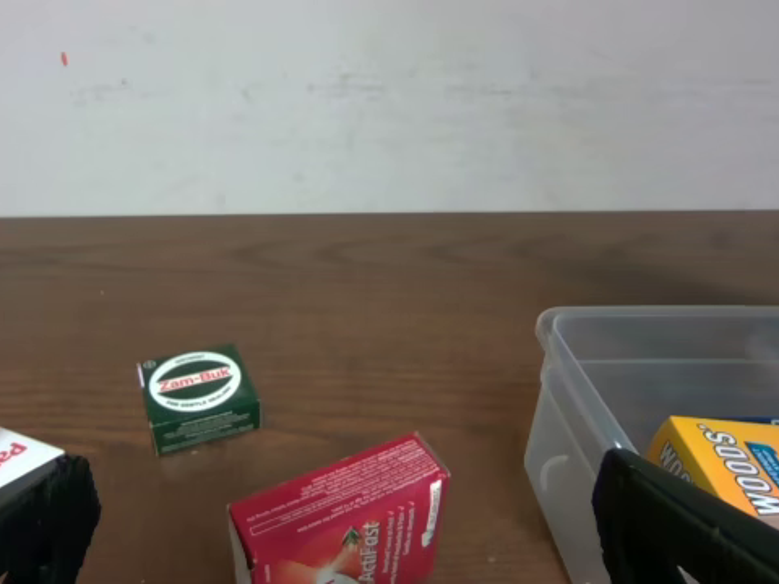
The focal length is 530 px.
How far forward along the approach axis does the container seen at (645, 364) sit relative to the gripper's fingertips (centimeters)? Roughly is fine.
Around 17 cm.
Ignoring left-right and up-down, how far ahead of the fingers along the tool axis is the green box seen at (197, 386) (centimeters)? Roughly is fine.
Around 19 cm.
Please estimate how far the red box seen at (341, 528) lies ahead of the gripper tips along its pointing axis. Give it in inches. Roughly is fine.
Around 3 in.
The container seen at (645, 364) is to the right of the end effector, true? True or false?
True.
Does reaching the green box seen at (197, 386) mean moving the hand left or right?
Left.
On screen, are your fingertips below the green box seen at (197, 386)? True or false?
True.
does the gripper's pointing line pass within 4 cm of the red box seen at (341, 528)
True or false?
False.
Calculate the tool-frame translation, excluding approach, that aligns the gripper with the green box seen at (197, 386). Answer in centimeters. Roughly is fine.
8 cm left, 12 cm down.
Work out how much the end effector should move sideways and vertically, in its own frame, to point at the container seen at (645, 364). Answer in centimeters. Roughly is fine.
17 cm right, 9 cm down.
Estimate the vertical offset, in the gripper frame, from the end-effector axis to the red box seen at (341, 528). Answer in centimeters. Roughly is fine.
9 cm down.
